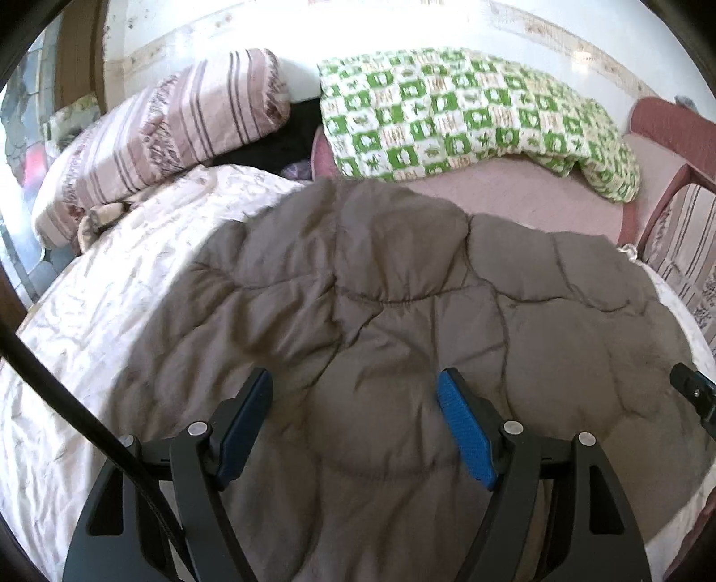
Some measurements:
So how far away from us is point (245, 354) in this picture? Measure in centimetres.
=> 12.5cm
If I drew a straight line from point (530, 433) to point (471, 117), how long would it be? Measure in centimetres.
=> 44.3cm
Let me know the depth of point (424, 494). Measure in centimetres.
=> 8.2cm
Camera-to-point (471, 117) range? Measure in centimetres.
=> 33.6cm
How far does point (228, 212) lie from the point of view of this shot? Measure in centimetres.
=> 42.2cm
Can you see whether point (530, 433) or point (462, 381) is farther from the camera?
=> point (462, 381)
